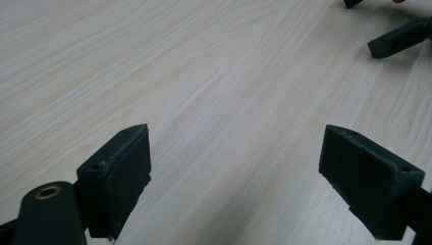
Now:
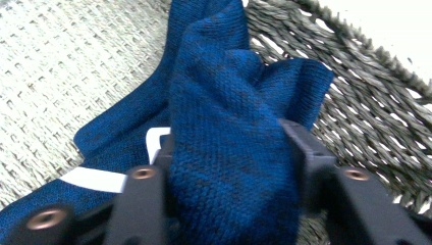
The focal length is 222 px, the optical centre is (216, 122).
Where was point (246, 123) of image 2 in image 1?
out of view
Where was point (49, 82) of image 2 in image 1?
out of view
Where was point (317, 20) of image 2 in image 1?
out of view
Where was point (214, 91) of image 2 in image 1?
out of view
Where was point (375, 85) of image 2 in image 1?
out of view
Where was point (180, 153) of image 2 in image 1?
moved
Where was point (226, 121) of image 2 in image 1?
out of view
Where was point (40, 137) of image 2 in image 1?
out of view
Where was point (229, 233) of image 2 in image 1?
moved
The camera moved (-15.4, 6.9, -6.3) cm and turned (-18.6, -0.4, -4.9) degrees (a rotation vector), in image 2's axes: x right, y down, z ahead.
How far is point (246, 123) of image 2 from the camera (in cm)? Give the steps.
Same point in image 1: out of view, so can't triangulate
Estimated depth: about 8.5 cm
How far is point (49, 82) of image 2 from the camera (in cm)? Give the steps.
Same point in image 1: out of view, so can't triangulate
Estimated depth: about 19.2 cm
